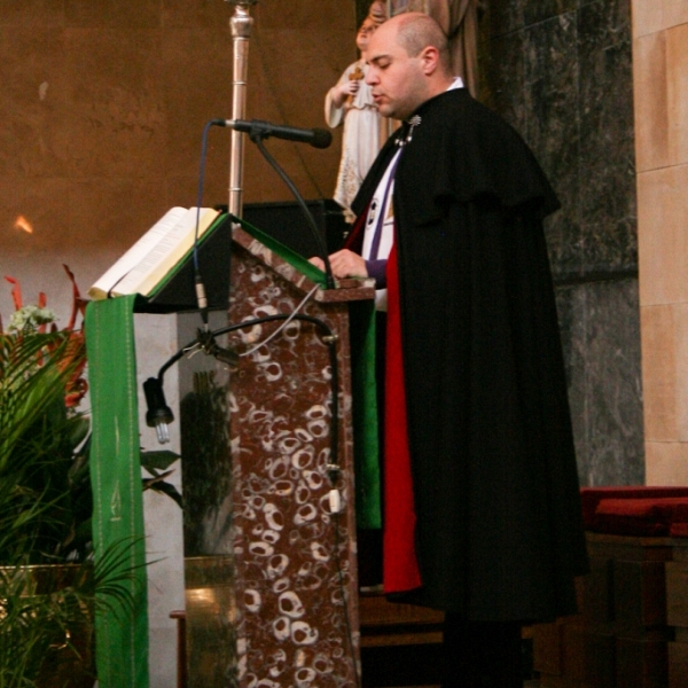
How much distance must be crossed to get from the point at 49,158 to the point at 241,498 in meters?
10.3

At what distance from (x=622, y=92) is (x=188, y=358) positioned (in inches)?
213

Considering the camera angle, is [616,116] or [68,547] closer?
[68,547]

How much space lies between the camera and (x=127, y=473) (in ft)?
20.2

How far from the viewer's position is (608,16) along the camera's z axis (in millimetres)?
11641

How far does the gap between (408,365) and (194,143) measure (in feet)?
31.9

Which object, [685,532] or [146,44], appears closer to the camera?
[685,532]

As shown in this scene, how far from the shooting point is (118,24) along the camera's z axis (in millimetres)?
15992

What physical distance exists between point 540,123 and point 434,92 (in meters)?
5.45

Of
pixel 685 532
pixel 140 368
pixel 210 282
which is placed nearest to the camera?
pixel 210 282

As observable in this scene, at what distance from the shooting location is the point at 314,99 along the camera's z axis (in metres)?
16.5

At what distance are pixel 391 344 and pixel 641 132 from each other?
357cm

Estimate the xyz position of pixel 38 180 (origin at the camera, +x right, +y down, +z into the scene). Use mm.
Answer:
(-1772, -947, 15805)

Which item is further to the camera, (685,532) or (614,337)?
(614,337)

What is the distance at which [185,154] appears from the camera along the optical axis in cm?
1611

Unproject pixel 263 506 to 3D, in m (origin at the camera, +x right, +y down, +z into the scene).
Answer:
(-0.17, 0.34, 5.75)

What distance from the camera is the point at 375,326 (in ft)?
21.3

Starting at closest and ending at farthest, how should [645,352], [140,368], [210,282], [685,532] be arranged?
[210,282] → [685,532] → [645,352] → [140,368]

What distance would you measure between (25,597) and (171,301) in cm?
107

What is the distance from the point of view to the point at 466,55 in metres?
13.5

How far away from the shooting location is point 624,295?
1144cm

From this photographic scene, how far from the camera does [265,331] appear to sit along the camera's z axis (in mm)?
5844

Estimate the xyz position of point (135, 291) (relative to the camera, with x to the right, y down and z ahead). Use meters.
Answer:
(-0.44, -0.11, 5.76)
